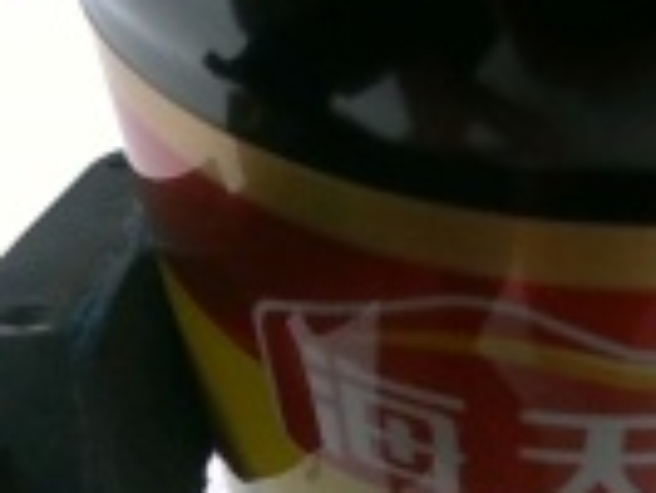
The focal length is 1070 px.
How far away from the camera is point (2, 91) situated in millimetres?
288

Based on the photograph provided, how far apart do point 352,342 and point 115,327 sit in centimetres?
2.6

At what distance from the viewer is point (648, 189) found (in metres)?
0.049

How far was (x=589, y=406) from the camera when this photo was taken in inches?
2.19

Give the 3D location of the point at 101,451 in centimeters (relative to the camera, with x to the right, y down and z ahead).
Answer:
(-1.5, 1.4, 7.4)

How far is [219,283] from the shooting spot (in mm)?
59

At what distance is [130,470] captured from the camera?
0.078 metres

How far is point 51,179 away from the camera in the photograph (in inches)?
10.16

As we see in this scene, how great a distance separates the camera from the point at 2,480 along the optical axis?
7.4cm

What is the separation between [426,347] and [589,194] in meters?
0.013

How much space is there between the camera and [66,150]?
0.266 metres

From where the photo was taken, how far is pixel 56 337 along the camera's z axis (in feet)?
0.235

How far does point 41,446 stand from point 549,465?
35 mm

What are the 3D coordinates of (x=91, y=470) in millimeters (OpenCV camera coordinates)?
(-15, 15, 74)

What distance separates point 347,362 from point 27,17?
11.08 inches

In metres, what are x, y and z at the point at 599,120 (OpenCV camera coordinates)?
(0.012, -0.006, 0.047)
